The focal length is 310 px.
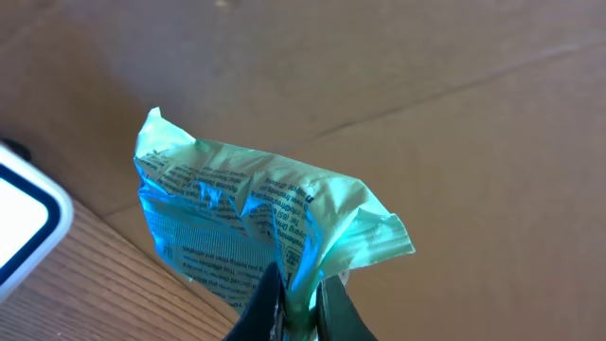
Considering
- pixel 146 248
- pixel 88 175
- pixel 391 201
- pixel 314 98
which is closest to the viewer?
pixel 314 98

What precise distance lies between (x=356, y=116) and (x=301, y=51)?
2.17 inches

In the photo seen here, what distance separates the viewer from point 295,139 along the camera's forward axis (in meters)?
0.222

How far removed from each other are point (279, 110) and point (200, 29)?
0.068m

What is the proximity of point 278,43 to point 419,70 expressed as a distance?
84 mm

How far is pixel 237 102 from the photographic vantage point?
0.209 meters

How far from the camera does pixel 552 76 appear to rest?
0.171m

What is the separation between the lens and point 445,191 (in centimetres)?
23.3

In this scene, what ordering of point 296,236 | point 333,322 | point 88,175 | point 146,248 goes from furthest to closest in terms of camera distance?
point 146,248 → point 88,175 → point 296,236 → point 333,322

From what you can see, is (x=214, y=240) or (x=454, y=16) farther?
(x=454, y=16)

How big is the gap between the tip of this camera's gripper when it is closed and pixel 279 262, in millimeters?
15

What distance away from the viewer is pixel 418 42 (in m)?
0.169

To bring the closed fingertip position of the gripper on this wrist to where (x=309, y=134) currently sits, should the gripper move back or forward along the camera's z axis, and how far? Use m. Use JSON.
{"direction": "forward", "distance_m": 0.123}

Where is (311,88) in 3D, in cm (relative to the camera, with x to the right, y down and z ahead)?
(0.7, -5.1, 19.5)

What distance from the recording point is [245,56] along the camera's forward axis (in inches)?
7.39

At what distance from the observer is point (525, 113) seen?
18.6 centimetres

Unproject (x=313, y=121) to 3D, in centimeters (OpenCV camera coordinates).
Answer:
(0.9, -3.2, 21.0)

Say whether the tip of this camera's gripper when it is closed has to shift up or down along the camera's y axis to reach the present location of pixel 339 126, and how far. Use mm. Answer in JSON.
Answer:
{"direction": "up", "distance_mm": 64}

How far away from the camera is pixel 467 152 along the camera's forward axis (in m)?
0.209

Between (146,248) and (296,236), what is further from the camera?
(146,248)

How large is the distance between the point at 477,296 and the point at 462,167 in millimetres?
177

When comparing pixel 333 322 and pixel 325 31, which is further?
pixel 325 31

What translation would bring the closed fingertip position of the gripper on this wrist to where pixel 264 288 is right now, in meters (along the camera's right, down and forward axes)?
(-0.009, -0.005, -0.019)

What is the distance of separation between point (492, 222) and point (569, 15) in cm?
15.5

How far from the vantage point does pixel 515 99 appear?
0.182 metres

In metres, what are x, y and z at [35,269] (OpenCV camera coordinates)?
(-0.205, 0.078, 0.236)

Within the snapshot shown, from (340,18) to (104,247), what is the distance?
28.4cm
